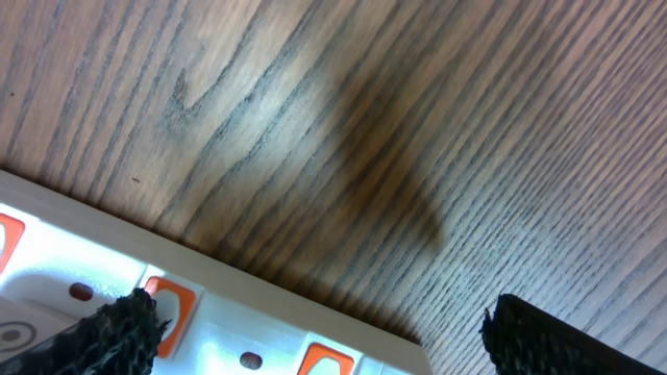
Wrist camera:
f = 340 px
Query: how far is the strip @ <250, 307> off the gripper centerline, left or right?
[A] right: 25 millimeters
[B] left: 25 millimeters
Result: [B] left: 25 millimeters
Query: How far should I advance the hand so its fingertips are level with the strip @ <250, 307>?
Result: 8 millimeters.
